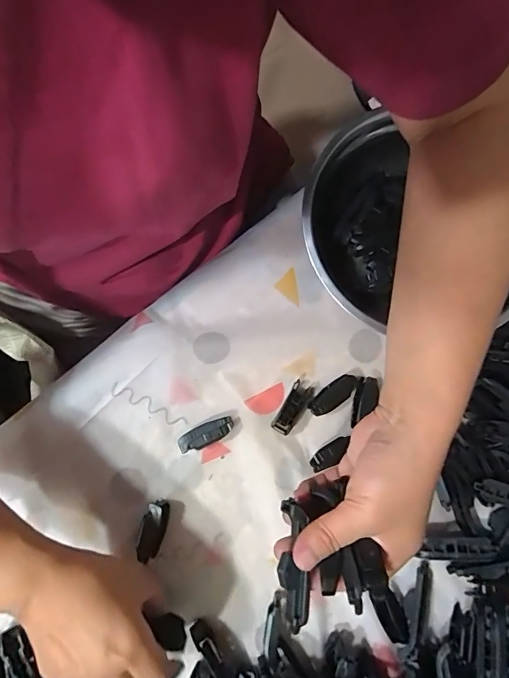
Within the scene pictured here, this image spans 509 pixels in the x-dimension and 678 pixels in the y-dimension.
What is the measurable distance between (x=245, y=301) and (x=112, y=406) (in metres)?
0.15

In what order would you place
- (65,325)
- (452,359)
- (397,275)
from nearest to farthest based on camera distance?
1. (452,359)
2. (397,275)
3. (65,325)

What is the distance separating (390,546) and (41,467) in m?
0.29

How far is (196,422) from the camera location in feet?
1.25

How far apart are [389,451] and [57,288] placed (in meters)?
0.34

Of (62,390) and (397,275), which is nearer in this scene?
(397,275)

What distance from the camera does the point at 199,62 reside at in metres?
0.21

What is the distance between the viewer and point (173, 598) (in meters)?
0.34

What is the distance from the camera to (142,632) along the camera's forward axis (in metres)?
0.28

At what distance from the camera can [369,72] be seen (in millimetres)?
244

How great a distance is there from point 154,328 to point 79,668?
24.8 centimetres

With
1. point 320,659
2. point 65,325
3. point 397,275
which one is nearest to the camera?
point 397,275

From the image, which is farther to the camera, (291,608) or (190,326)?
(190,326)

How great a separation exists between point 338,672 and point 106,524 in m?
0.23

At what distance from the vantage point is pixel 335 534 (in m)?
0.25

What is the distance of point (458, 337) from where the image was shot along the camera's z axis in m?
0.25

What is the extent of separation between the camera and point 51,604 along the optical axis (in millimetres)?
268

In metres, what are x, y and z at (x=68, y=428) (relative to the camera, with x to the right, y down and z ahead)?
(-0.164, 0.079, 0.372)

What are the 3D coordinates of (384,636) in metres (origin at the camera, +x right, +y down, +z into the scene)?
(0.111, 0.254, 0.359)

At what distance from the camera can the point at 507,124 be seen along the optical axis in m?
0.24

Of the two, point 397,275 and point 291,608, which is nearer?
point 291,608

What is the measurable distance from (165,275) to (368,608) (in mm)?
353

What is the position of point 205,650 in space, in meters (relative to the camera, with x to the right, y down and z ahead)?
(-0.041, 0.259, 0.350)
